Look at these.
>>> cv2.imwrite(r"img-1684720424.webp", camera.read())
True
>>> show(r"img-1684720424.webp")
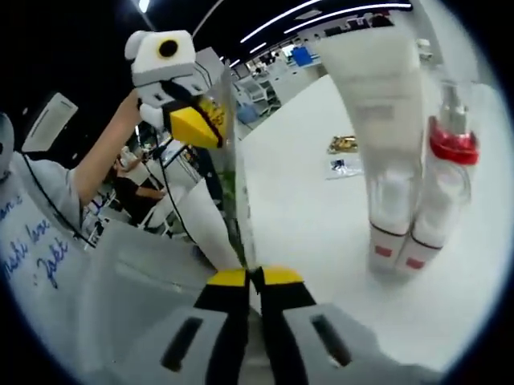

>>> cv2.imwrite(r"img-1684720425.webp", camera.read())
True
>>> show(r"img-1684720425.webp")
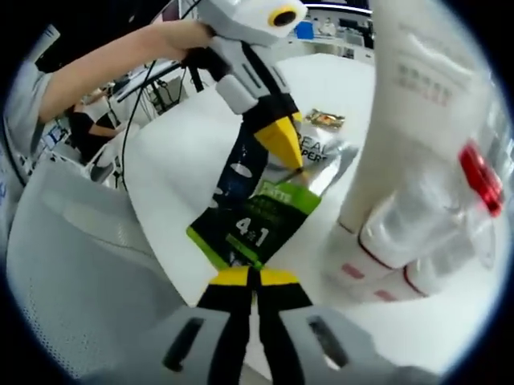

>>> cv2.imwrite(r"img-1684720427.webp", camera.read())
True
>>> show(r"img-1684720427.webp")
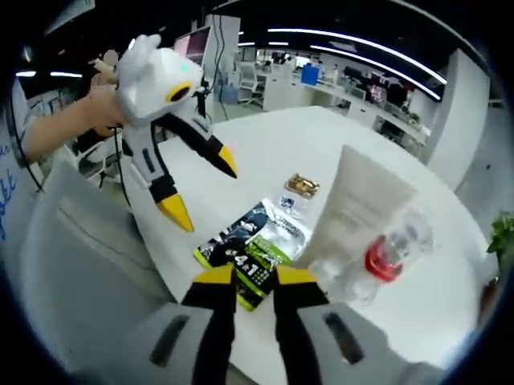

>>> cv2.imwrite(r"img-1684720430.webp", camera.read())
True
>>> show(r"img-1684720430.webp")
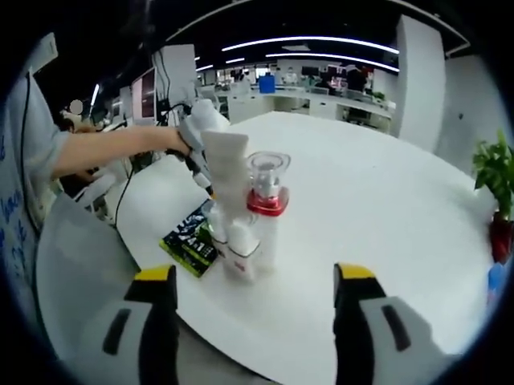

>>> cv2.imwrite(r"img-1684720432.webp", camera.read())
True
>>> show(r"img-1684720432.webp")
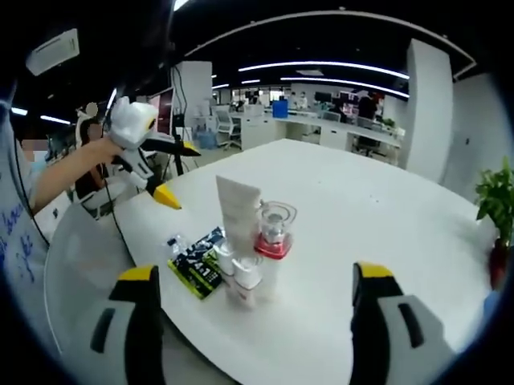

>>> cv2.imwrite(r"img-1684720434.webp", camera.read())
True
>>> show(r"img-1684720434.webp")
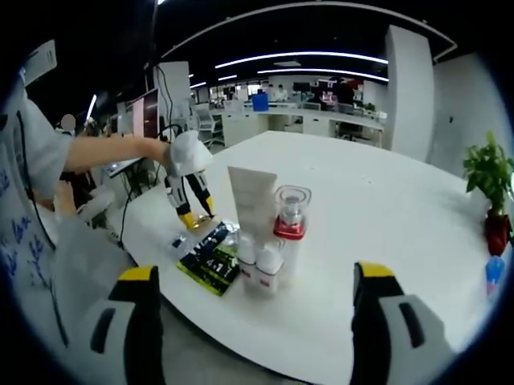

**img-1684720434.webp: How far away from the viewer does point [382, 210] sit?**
Point [382, 210] sits about 37.2 centimeters away.

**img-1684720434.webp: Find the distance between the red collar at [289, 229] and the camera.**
That's 18.4 centimeters.

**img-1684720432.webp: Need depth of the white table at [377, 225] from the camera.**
36.7 centimeters, roughly.

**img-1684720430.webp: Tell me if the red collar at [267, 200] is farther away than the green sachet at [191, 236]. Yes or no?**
no

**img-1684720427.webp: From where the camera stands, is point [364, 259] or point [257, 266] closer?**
Point [364, 259] is in front.

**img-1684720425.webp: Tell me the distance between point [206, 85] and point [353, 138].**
201.2 centimeters or so.

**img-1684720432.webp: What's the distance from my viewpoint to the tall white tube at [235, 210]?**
18.7 centimeters.

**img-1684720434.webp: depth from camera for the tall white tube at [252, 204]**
Its depth is about 19.6 centimeters.

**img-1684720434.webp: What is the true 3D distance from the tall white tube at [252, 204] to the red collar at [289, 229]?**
The distance is about 5.1 centimeters.

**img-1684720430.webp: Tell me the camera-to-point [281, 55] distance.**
Roughly 411.5 centimeters.

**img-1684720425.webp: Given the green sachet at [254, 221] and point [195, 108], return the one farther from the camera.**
The more distant is point [195, 108].

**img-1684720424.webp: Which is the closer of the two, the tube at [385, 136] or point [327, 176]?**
Closer: the tube at [385, 136]

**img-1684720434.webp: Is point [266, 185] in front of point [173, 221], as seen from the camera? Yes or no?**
yes

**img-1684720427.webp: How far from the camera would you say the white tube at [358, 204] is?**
Looks like 10.0 centimeters.

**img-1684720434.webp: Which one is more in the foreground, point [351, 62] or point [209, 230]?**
Point [209, 230] is closer.

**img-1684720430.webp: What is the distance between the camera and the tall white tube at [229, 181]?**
About 17.1 centimeters from the camera.

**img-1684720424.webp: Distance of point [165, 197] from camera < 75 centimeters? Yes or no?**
no

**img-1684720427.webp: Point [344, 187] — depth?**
Looks like 10.4 centimeters.

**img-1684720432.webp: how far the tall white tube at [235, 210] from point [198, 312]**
The distance is about 18.0 centimeters.

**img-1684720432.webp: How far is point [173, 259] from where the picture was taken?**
Looks like 29.3 centimeters.

